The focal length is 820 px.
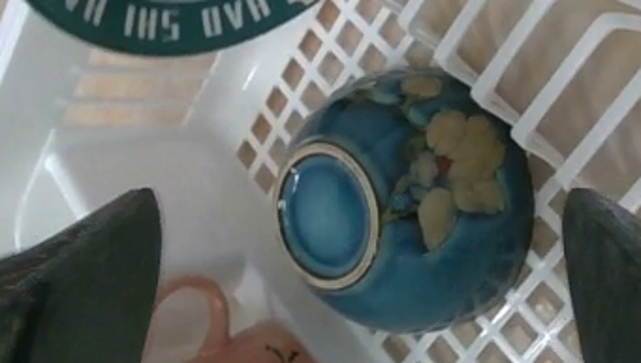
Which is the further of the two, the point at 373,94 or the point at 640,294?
the point at 373,94

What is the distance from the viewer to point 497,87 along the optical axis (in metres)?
0.354

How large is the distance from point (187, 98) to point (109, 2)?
12.1cm

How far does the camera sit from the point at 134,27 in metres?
0.353

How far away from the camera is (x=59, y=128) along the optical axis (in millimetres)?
422

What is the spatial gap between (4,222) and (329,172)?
0.678 feet

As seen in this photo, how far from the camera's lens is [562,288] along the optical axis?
0.343 metres

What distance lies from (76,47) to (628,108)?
252 millimetres

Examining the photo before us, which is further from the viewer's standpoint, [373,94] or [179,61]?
[179,61]

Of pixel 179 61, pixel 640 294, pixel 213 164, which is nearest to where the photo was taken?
pixel 640 294

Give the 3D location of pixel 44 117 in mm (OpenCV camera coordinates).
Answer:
(-136, -33, 412)

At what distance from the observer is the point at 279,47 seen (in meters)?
0.444

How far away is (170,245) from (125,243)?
29.3cm

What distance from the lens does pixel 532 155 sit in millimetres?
346

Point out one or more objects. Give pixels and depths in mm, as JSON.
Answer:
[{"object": "dividers", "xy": [564, 40], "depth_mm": 332}]

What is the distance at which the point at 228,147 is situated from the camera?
1.568ft

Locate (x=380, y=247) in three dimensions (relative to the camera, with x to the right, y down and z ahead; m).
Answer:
(0.024, 0.025, 0.322)

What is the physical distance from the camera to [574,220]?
0.458 feet
